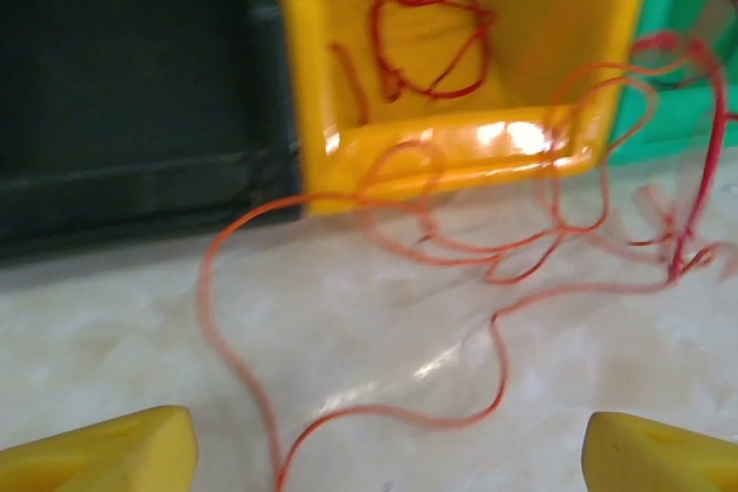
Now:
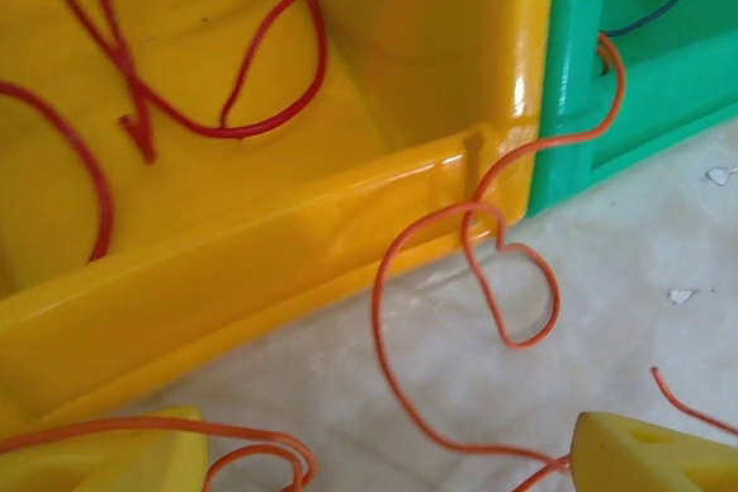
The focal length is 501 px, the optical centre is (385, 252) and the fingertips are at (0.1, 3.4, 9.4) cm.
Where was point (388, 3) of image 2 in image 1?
[538, 39]
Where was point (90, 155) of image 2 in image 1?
[361, 91]
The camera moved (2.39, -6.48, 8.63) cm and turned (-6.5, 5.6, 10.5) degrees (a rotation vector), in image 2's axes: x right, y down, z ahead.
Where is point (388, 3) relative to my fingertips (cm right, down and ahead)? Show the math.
In image 1: (538, 39)
Lens distortion: small
Without the rotation = (538, 39) rotated by (6.5, -5.6, -10.5) degrees = (446, -47)
Disparity in x = 446 − 388 = 58 px
Pixels from centre = 446 − 385 = 61 px
Depth = (focal length × move right − pixels from centre × move ahead) ÷ disparity = (501 × 2.39 − 61 × 8.63) ÷ 58 = (1197.39 − 526.43) ÷ 58 = 670.96 ÷ 58 = 11.6 cm
Right of the camera = (x − centre x) × depth ÷ focal length = (388 − 385) × 11.6 ÷ 501 = 0.1 cm
Down from the camera = (y − centre y) × depth ÷ focal length = (3 − 252) × 11.6 ÷ 501 = -5.8 cm
Offset = (right, down, depth) − fingertips = (0.1, -5.8, 11.6) − (0.1, 3.4, 9.4) = (0.0, -9.2, 2.2) cm
Between the fingers? no
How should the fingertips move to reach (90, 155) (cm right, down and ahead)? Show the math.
In image 1: (361, 91)
Lens distortion: small
Without the rotation = (361, 91) rotated by (6.5, -5.6, -10.5) degrees = (273, 36)
Disparity in x = 273 − 90 = 183 px
Pixels from centre = 273 − 385 = -112 px
Depth = (focal length × move right − pixels from centre × move ahead) ÷ disparity = (501 × 2.39 − (-112) × 8.63) ÷ 183 = (1197.39 − (-966.56)) ÷ 183 = 2163.95 ÷ 183 = 11.8 cm
Right of the camera = (x − centre x) × depth ÷ focal length = (90 − 385) × 11.8 ÷ 501 = -6.9 cm
Down from the camera = (y − centre y) × depth ÷ focal length = (155 − 252) × 11.8 ÷ 501 = -2.3 cm
Offset = (right, down, depth) − fingertips = (-6.9, -2.3, 11.8) − (0.1, 3.4, 9.4) = (-7.0, -5.7, 2.4) cm
Between the fingers? no
